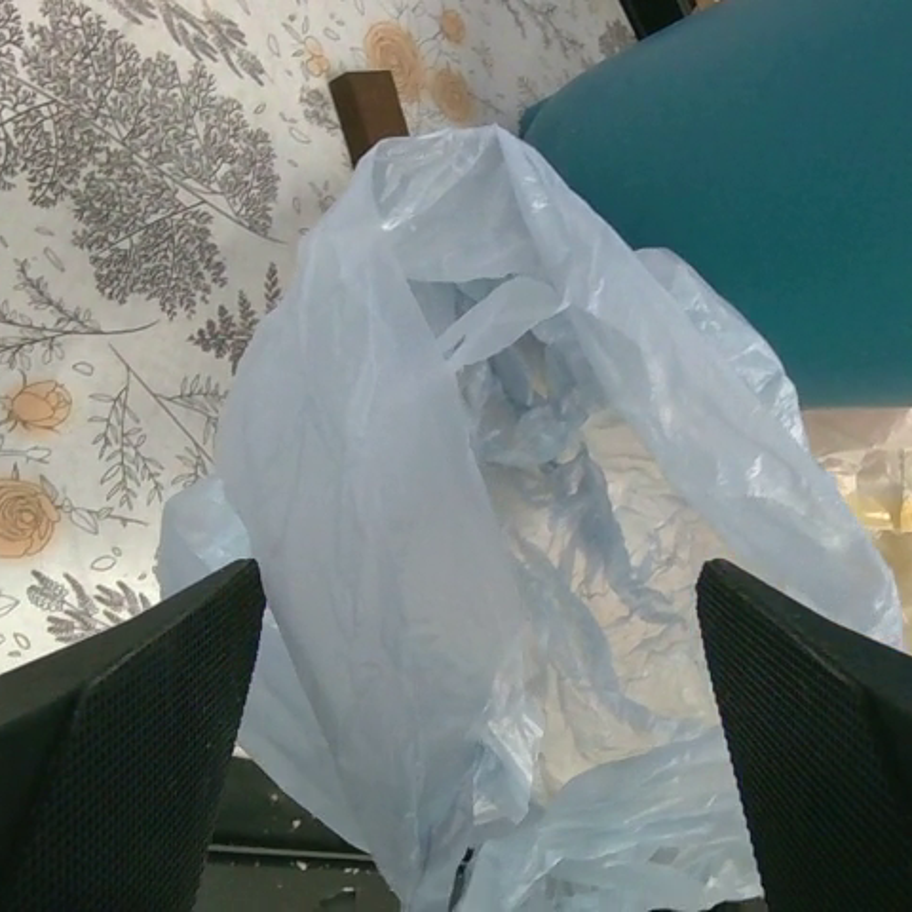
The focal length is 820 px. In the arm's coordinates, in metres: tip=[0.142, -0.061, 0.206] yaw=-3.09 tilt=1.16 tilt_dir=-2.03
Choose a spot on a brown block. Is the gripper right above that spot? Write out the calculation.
Brown block: at (365, 99)
Where the gripper would land: (379, 560)
Error right in the picture ~ 0.125 m
Error up in the picture ~ 0.202 m
Picture right, in the arm's axes = (cos(yaw), sin(yaw)) = (cos(-3.09), sin(-3.09)) = (-0.999, -0.052)
Picture up, in the arm's axes = (-sin(yaw), cos(yaw)) = (0.052, -0.999)
Move = error right * picture right + error up * picture up = 0.125 * (-0.999, -0.052) + 0.202 * (0.052, -0.999) = (-0.114, -0.208) m
Target = tip + move = (0.142, -0.061) + (-0.114, -0.208) = (0.028, -0.269) m
Distance to move = sqrt((-0.114)**2 + (-0.208)**2) = 0.237 m
Lined up (within 0.02 m)? 0.237 >= 0.02, so no
